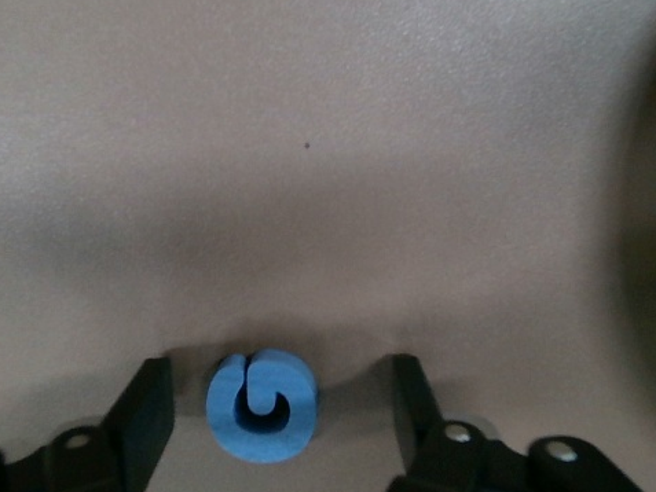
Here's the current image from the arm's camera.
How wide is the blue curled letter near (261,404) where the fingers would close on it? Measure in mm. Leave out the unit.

32

